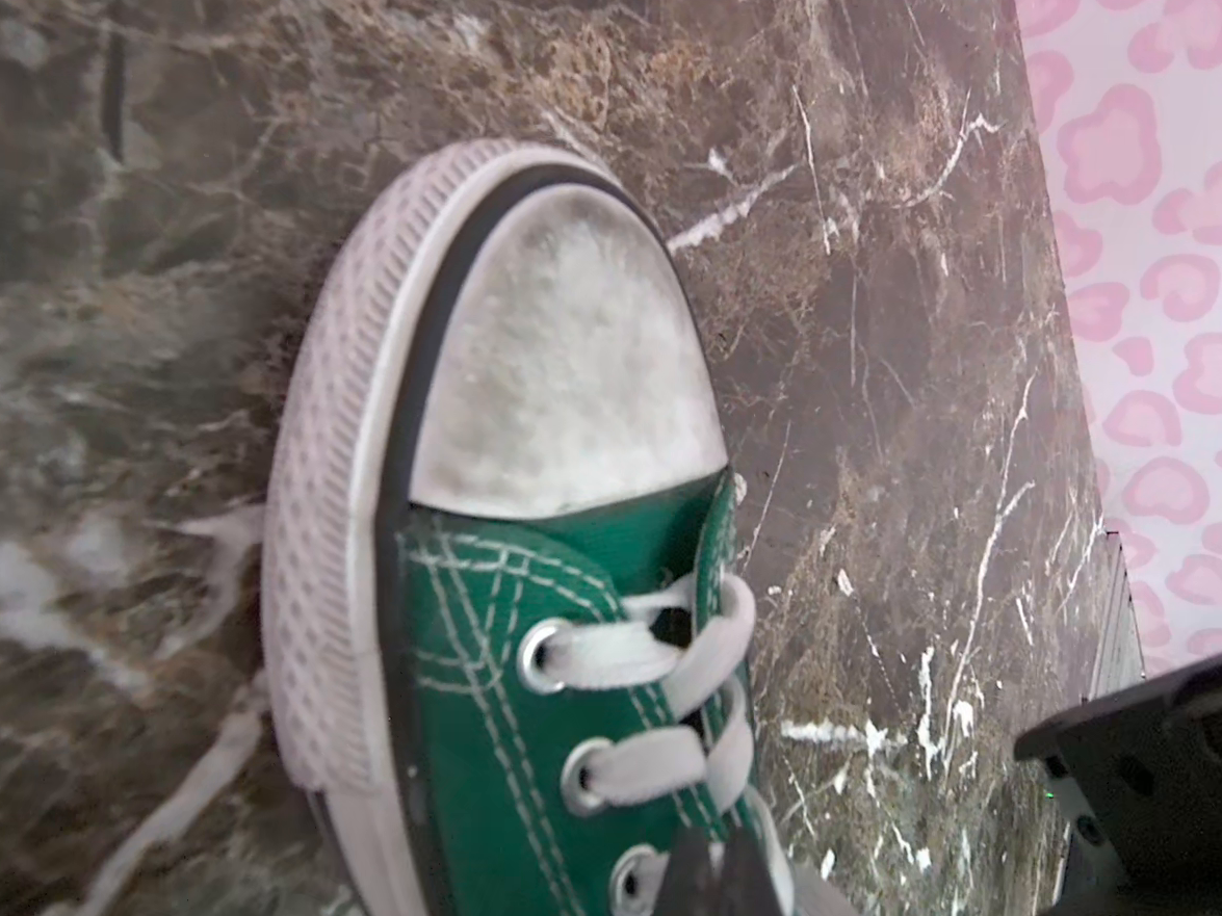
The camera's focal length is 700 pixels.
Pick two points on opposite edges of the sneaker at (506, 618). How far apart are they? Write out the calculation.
True size ≈ 7.2 cm
Endpoints: (267, 659), (738, 579)
Apparent size = sqrt((738 - 267)^2 + (659 - 579)^2) = 478 px
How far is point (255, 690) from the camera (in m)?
0.104
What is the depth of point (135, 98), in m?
0.098
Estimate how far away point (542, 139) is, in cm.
15.5
